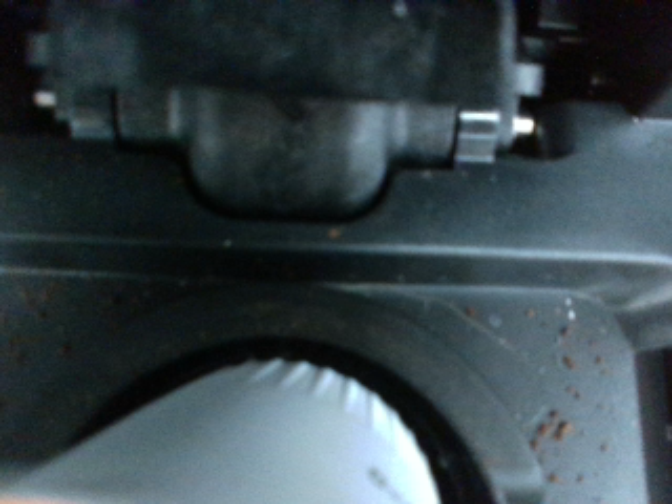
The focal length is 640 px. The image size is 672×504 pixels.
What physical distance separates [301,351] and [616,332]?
4.0cm

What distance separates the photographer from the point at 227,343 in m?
0.07

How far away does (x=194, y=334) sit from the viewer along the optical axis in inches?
2.67

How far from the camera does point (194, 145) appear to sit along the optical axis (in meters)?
0.07

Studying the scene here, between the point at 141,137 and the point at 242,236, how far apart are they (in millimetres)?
16

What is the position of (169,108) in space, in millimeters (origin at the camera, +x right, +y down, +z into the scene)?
(-19, -16, 71)

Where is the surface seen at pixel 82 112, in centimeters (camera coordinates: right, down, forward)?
(-2.9, -1.5, 7.1)

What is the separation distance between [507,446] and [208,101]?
0.157 feet

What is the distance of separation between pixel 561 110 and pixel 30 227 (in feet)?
0.21

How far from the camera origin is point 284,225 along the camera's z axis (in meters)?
0.07

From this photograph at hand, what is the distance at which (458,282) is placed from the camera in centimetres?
8.0

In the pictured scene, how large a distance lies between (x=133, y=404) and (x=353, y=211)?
3.2 cm

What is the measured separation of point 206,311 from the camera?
69 mm

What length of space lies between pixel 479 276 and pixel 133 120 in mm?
44

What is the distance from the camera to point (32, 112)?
0.07 meters

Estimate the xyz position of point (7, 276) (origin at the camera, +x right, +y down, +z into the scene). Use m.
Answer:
(-0.040, 0.003, 0.076)

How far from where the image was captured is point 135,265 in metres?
0.07

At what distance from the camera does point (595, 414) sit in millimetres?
79
